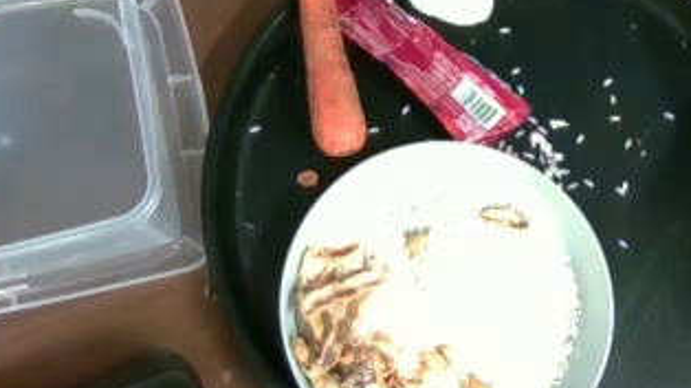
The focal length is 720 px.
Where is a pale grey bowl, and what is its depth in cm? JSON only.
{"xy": [412, 173], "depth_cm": 41.6}
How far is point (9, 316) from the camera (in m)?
0.39
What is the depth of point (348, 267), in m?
0.40
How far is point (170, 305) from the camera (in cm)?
40.1
